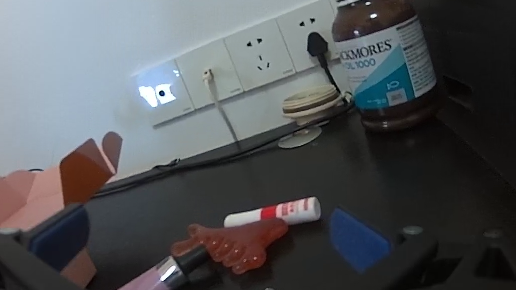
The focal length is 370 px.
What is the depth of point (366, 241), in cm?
9.9
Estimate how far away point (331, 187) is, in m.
0.313
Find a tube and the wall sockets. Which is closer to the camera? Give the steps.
Tube: at (272, 212), depth ≈ 28.6 cm
Wall sockets: at (255, 63), depth ≈ 55.5 cm
Depths: 28.6 < 55.5
Closer: tube
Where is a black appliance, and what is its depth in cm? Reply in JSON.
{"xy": [507, 58], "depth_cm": 22.1}
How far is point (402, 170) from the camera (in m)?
0.283
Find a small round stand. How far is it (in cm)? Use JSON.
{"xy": [309, 103], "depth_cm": 48.2}
